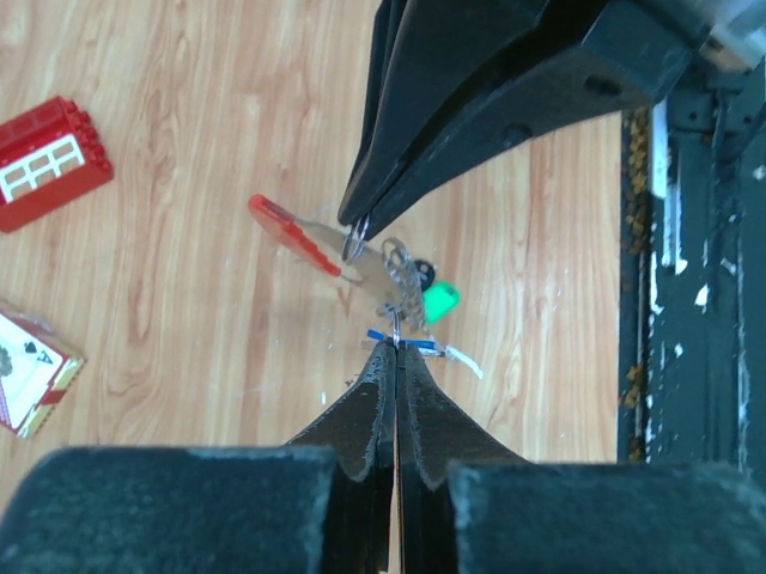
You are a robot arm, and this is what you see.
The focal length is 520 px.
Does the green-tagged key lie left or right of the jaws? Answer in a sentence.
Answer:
Pretty sure it's right.
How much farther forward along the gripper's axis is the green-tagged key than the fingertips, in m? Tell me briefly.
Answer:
0.152 meters along the approach axis.
